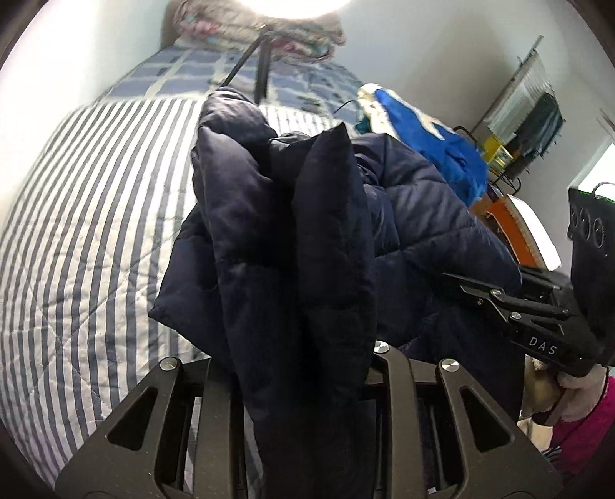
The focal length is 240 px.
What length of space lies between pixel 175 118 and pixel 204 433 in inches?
19.88

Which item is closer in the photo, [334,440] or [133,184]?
[334,440]

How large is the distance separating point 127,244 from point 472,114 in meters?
2.499

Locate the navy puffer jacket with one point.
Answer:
(292, 238)

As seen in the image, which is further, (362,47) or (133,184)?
(362,47)

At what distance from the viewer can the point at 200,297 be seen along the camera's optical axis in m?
0.079

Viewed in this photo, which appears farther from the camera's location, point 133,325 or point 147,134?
point 147,134

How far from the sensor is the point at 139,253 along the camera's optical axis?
224mm

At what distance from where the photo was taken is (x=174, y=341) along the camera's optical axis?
0.636 feet

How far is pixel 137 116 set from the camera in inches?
13.62

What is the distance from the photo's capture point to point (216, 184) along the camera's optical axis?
7.5 cm

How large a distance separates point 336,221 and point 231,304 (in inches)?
1.61

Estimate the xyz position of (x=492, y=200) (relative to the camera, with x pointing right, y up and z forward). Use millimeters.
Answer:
(1490, 341, 1458)

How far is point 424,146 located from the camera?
1.245ft

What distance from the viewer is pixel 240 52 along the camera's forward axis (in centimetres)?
71.0

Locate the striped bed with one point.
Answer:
[77,230]

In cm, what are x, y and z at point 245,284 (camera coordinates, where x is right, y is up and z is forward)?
(-1.9, -1.2, 7.0)

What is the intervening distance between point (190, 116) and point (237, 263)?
0.467m

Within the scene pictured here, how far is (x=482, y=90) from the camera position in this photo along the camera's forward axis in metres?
1.291
